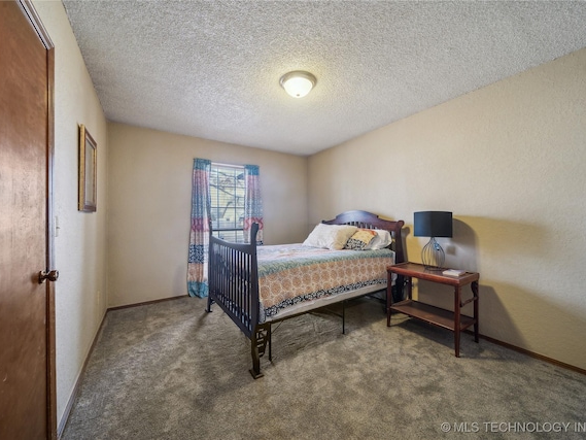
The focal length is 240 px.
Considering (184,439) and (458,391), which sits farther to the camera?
(458,391)

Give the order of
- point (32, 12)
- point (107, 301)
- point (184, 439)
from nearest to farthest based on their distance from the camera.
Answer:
1. point (32, 12)
2. point (184, 439)
3. point (107, 301)

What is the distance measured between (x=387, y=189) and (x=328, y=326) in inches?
77.8

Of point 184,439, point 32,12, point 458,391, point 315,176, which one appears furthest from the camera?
point 315,176

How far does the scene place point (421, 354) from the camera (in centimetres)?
209

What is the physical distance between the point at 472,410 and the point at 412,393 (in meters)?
0.34

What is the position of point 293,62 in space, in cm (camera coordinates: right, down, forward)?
(0, -129, 198)

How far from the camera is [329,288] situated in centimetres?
249

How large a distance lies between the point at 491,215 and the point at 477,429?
1.80 meters

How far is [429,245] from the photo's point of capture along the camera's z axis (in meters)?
2.84

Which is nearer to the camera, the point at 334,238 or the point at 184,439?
the point at 184,439

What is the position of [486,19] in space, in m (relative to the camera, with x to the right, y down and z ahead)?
(1.27, -1.31, 1.55)

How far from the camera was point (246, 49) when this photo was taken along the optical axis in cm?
184

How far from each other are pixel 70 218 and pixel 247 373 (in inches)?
65.7

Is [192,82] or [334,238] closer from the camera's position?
[192,82]

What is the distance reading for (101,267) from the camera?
285 centimetres

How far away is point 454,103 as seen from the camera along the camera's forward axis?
2.58 m

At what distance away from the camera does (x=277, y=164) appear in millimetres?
4584

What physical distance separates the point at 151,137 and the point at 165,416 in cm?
336

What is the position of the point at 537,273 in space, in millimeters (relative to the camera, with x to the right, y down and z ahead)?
(2119, 464, 2040)

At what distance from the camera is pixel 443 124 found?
2683 millimetres

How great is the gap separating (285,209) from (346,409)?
3.47m

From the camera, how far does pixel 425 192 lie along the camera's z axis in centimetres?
288
